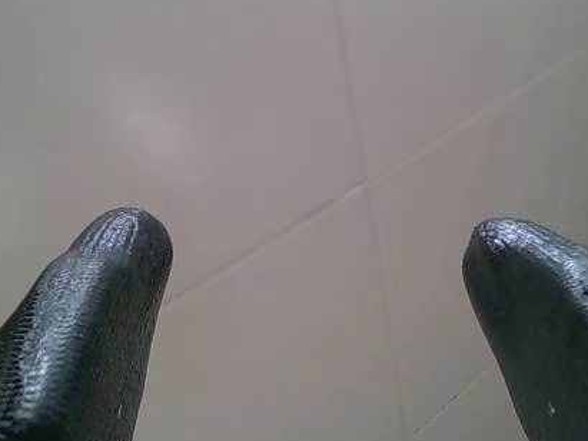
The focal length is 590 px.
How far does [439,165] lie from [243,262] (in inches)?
6.09

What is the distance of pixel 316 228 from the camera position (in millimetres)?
345

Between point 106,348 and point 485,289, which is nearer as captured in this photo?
point 106,348

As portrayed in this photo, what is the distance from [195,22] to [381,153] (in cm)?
15.0

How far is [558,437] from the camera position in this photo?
0.076 m

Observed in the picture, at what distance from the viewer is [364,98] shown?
324mm

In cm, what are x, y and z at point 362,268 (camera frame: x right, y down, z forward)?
(4.5, 3.1, 38.6)

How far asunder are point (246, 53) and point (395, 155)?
0.430 ft

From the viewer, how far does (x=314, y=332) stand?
15.06 inches

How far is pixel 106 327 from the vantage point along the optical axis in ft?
0.226

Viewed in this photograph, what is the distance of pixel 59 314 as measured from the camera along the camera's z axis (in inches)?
2.61

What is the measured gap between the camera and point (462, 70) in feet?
1.199

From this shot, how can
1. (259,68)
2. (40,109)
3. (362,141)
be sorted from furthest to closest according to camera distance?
(362,141), (259,68), (40,109)

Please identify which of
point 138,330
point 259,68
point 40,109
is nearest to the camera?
point 138,330

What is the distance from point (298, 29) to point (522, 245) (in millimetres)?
216

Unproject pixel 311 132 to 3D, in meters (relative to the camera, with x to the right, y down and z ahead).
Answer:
(0.009, -0.048, 0.312)

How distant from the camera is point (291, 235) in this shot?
1.099ft

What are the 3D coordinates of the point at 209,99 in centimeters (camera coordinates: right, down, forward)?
(-3.9, -5.6, 26.6)

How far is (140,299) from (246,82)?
0.206 m

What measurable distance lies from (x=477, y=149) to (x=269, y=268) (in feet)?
0.579

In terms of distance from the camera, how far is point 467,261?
10.4 cm

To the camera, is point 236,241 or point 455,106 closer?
point 236,241

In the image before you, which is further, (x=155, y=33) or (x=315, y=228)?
(x=315, y=228)
